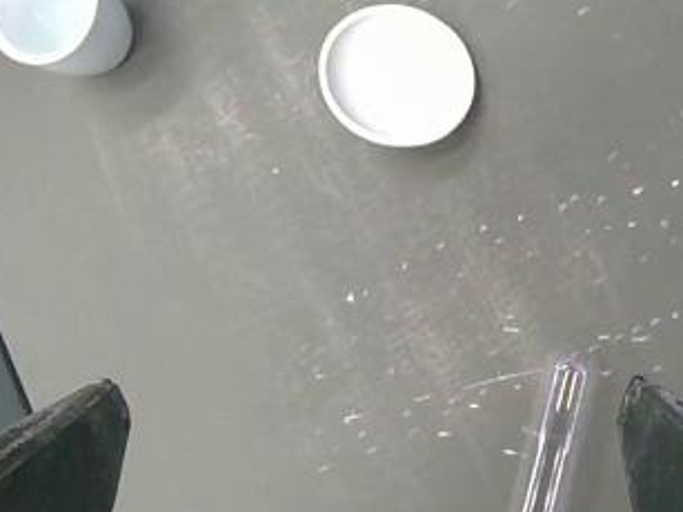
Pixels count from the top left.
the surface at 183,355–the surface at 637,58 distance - 0.189 meters
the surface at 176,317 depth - 0.326 meters
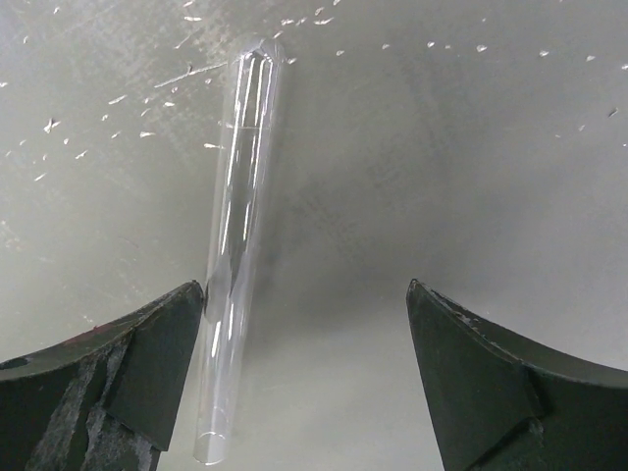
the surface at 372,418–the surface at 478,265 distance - 0.092 meters
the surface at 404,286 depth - 0.160 meters
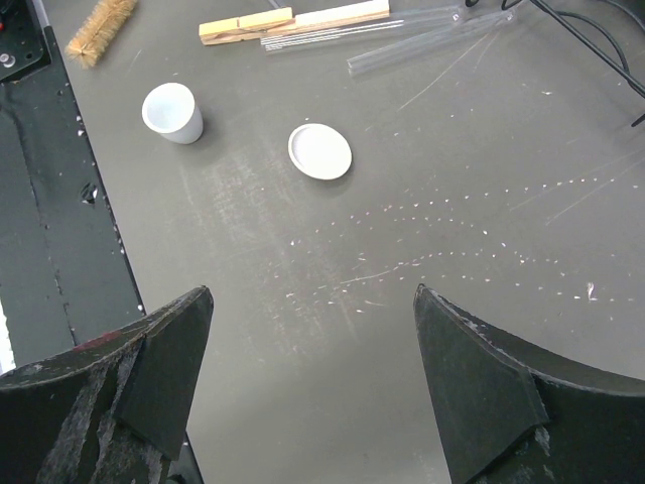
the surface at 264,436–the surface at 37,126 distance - 0.360 meters
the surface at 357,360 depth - 0.290 meters
